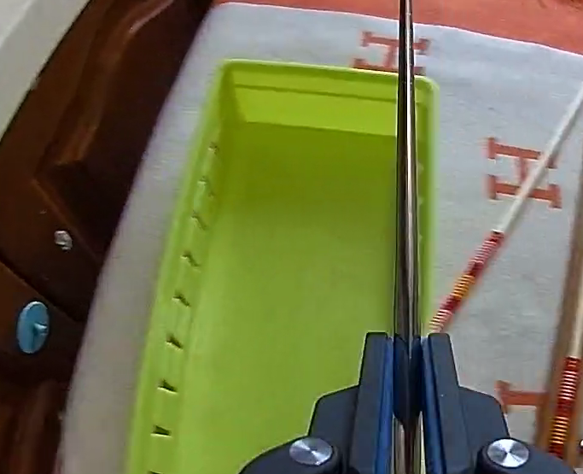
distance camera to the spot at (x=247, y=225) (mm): 280
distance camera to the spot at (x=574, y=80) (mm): 322
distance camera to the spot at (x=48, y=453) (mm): 357
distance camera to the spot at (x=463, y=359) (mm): 245
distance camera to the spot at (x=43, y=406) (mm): 357
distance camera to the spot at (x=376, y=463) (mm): 80
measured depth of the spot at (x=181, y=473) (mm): 225
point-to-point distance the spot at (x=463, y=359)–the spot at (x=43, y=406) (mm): 308
